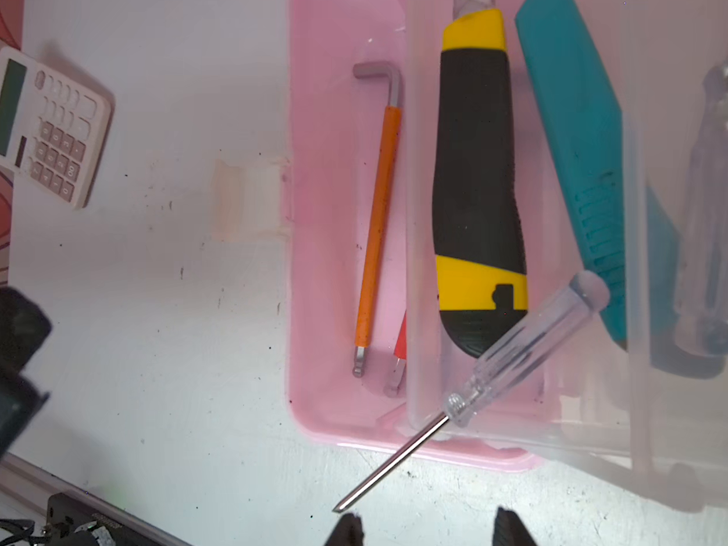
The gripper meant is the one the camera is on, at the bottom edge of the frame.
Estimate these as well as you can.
**Question:** Is the gripper more to the left than the pink box seen at x=320, y=144 is? Answer yes or no.
**Answer:** no

**Question:** How far forward along the tool axis does the pink box seen at x=320, y=144 sit relative to the gripper's fingertips? Give it in cm. Roughly is fine. Answer in a sentence.
**Answer:** Along the tool axis, the pink box seen at x=320, y=144 sits beyond the tool tip by 22 cm.

